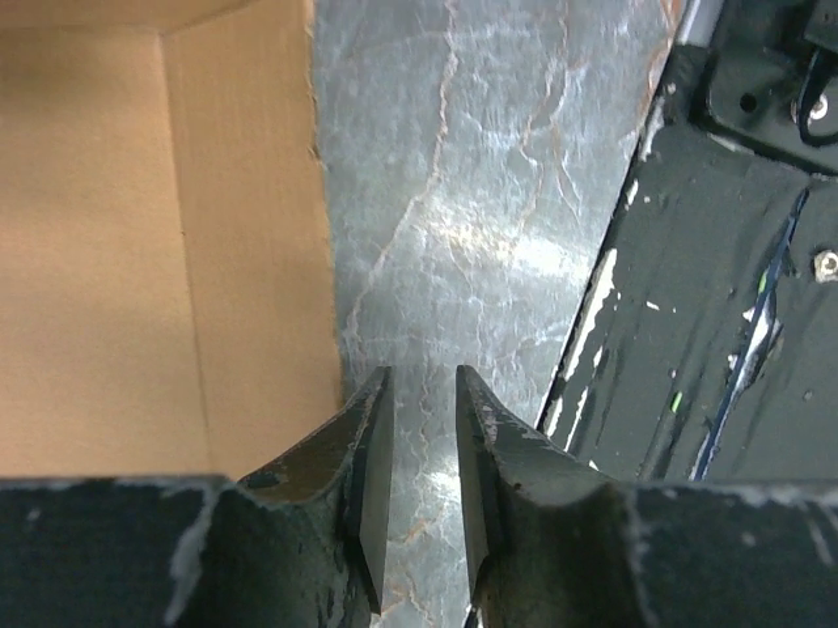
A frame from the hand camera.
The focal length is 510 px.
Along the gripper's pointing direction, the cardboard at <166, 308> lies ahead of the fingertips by 1.1 inches.
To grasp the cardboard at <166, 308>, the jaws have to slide left.
